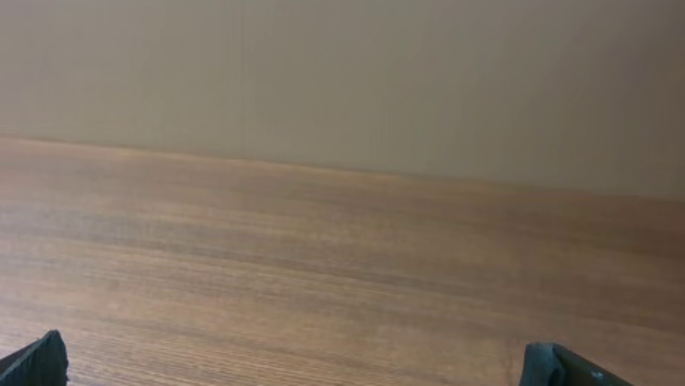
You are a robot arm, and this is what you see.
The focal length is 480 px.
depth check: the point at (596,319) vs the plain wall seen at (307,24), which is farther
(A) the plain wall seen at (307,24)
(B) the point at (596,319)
A
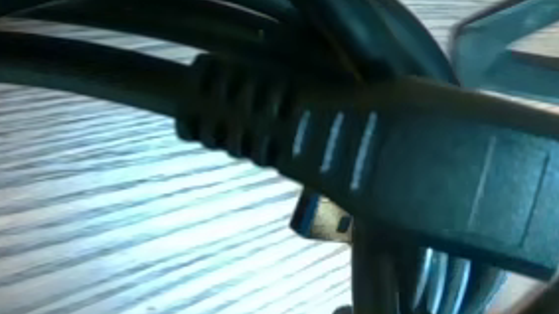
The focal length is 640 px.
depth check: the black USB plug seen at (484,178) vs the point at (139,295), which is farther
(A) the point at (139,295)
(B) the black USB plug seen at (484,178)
A
